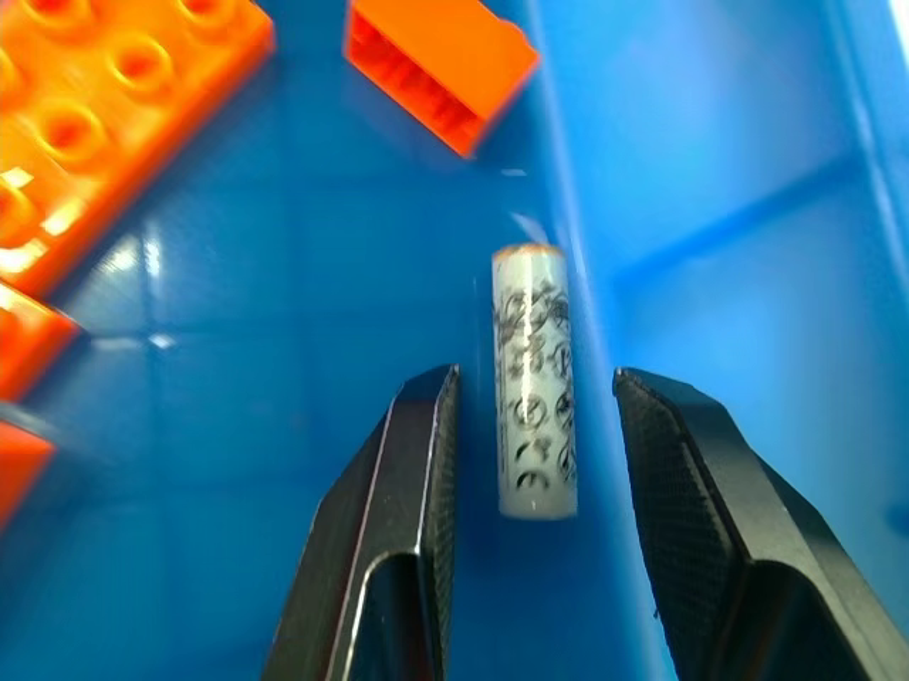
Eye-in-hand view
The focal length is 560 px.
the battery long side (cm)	4.7
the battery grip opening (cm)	1.3
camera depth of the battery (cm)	9.5
